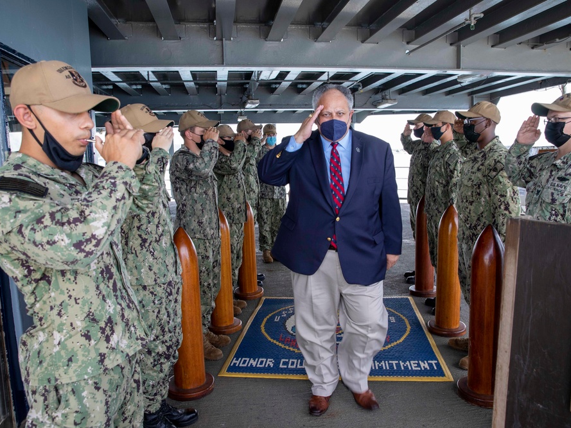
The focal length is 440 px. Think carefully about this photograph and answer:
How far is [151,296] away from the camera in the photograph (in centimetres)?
249

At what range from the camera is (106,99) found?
1.52 m

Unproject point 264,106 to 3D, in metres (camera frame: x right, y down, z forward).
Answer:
(-0.47, -2.49, 10.11)

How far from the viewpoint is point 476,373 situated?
287 cm

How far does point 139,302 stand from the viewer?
8.06ft

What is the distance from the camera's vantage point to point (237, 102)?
9.97 metres

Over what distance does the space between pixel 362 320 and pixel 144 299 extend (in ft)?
4.31

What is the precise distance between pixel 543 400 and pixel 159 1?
4098 mm

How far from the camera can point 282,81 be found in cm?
846

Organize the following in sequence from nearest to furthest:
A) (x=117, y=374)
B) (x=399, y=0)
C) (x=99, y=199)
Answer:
(x=99, y=199) < (x=117, y=374) < (x=399, y=0)

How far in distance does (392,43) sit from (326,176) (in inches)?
143

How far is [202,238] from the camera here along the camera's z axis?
362 centimetres

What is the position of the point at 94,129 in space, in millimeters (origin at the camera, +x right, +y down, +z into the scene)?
(-1635, -720, 3785)

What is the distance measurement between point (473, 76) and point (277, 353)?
4.93 m

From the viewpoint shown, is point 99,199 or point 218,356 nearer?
point 99,199

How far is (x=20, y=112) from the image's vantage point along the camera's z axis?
147 cm

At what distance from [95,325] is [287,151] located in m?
1.57

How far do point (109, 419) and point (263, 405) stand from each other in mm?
1512

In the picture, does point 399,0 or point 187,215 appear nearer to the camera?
point 187,215

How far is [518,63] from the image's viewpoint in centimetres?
591

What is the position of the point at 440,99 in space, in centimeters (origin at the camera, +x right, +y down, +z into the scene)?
(384, -283, 1077)

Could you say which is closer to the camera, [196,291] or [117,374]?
[117,374]

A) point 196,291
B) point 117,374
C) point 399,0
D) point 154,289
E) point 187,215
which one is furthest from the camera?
point 399,0
